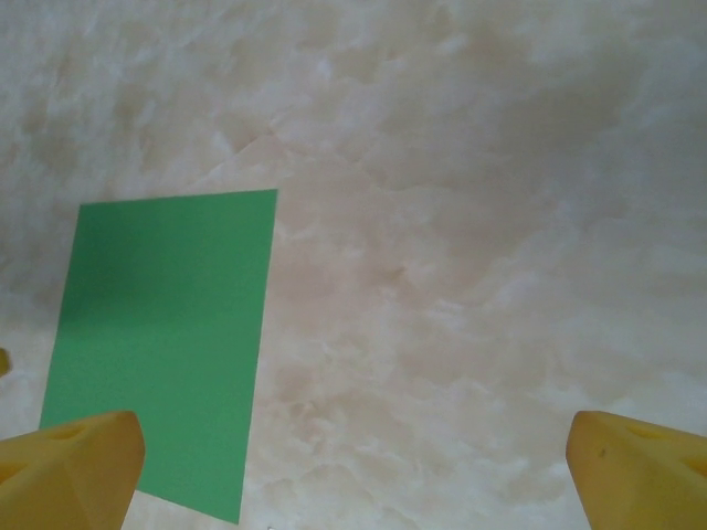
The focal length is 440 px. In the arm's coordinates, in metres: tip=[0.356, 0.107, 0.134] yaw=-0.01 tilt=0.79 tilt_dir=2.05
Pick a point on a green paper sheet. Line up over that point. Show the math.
Green paper sheet: pixel (158, 336)
Going straight down, the gripper lands at: (469, 397)
Offset right in the image ≈ -0.203 m
Offset up in the image ≈ 0.037 m
Image right, in the arm's axes = (cos(yaw), sin(yaw)) = (cos(-0.01), sin(-0.01)) = (1.000, -0.010)
Image up, in the arm's axes = (-sin(yaw), cos(yaw)) = (0.010, 1.000)
Move = offset right × image right + offset up × image up = -0.203 × (1.000, -0.010) + 0.037 × (0.010, 1.000) = (-0.203, 0.039) m
Goal = tip + move = (0.356, 0.107) + (-0.203, 0.039) = (0.153, 0.146) m
Distance to move = √((-0.203)² + 0.039²) = 0.207 m
Lined up already (within 0.02 m)? 0.207 ≥ 0.02, so no
